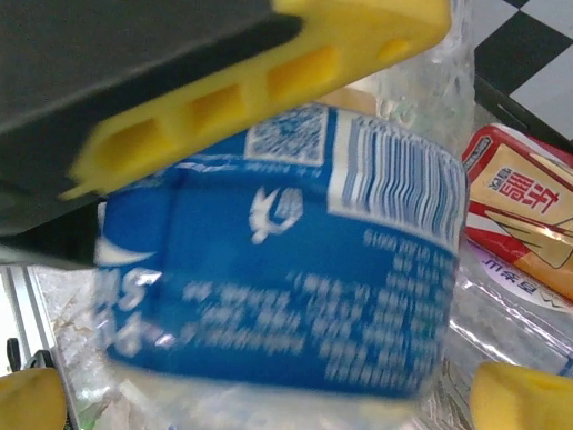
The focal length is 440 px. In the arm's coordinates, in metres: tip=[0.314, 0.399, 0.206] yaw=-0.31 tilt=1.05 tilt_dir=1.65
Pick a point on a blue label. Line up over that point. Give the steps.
Blue label: pixel (285, 258)
Going straight down, the gripper lands at: (461, 422)
Error right in the image ≈ 0.024 m (measured parallel to the ground, though from here the point appears left of the landing spot)
Error up in the image ≈ 0.013 m
Image right, in the arm's axes = (cos(yaw), sin(yaw)) = (cos(-0.31), sin(-0.31)) = (0.952, -0.305)
Image up, in the arm's axes = (-sin(yaw), cos(yaw)) = (0.305, 0.952)
Move = error right × image right + error up × image up = 0.024 × (0.952, -0.305) + 0.013 × (0.305, 0.952) = (0.027, 0.005) m
Goal = tip + move = (0.314, 0.399) + (0.027, 0.005) = (0.341, 0.404) m
Distance to move = √(0.027² + 0.005²) = 0.027 m
Lined up before moving (within 0.02 m)? 0.027 ≥ 0.02, so no
